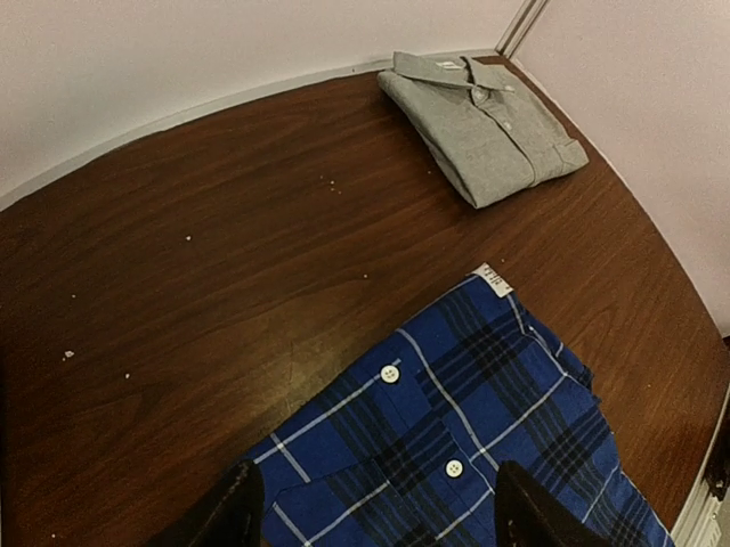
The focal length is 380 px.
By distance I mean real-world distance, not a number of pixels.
### Work out how far the spot at pixel <533, 456> is from the spot at pixel <496, 157>.
30.4 centimeters.

### In this image, is the spot at pixel <122, 374> over 10 centimeters away from the camera?
Yes.

### Which is the more distant of the spot at pixel <608, 166> and the spot at pixel <533, 456>?
The spot at pixel <608, 166>.

